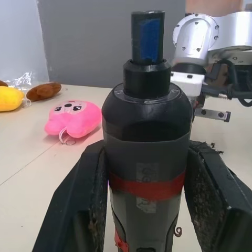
Relative to the camera, the pink plush toy at x=76, y=116 sits at a depth of 33.8 centimeters.
Relative to the camera, pixel x=164, y=178 sits at a depth of 7.5 centimeters.
The distance between the lens and pixel x=150, y=31 is 6.6 centimeters.
Measured point to point, pixel x=121, y=226 and the pink plush toy at x=76, y=116 are 26.4 centimeters apart.
Ranking pixel x=100, y=244 and pixel x=10, y=166 by depth, the farther comes out as pixel x=10, y=166.
